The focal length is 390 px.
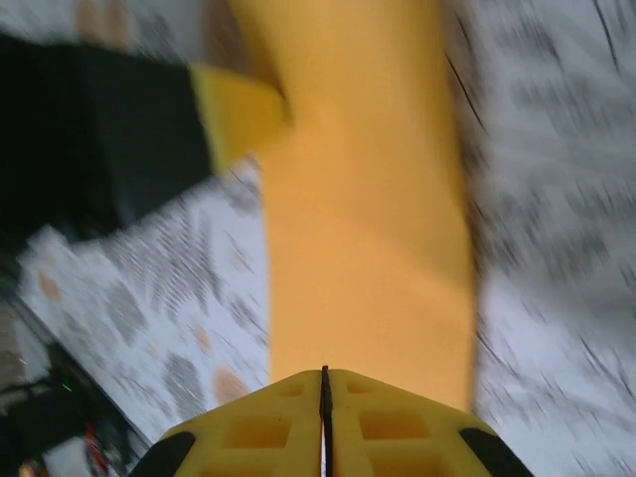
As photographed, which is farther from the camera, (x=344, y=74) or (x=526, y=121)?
(x=344, y=74)

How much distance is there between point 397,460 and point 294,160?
11.7 centimetres

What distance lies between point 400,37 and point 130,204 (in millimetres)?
97

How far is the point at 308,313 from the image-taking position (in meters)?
0.167

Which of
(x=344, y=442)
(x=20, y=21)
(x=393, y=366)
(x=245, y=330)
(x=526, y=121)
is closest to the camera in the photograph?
(x=344, y=442)

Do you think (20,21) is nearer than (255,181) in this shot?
No

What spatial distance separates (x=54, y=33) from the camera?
0.278 m

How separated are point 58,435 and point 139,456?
0.305 feet

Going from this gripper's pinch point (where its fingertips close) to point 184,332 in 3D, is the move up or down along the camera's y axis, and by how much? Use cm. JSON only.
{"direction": "down", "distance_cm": 2.4}

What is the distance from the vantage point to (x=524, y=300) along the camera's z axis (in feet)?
0.356

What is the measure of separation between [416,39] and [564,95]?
0.143 ft

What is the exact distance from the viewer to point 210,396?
9.56 inches

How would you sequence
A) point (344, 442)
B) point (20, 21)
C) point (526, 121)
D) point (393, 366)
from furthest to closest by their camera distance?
1. point (20, 21)
2. point (393, 366)
3. point (526, 121)
4. point (344, 442)

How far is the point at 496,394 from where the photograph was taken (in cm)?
12.0

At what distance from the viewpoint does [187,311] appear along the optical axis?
0.238 metres

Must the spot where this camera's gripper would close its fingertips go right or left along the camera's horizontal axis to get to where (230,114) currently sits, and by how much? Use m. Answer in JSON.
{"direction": "left", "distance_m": 0.031}

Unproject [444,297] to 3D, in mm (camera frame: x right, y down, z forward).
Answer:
(40, 19, 124)

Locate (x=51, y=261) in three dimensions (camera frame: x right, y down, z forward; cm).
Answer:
(-29.1, 2.6, 41.5)

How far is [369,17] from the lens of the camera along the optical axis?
12.0 centimetres

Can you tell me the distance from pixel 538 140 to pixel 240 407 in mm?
93

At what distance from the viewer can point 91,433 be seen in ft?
1.346

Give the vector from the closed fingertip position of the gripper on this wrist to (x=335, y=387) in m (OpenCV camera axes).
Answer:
(0.002, -0.005, -0.015)

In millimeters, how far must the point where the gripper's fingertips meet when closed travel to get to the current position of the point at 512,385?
61

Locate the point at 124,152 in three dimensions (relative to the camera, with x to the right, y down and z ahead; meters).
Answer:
(-0.059, -0.026, 0.115)

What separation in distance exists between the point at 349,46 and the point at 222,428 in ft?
0.382

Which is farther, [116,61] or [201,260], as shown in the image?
[201,260]

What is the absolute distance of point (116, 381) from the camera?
0.356 metres
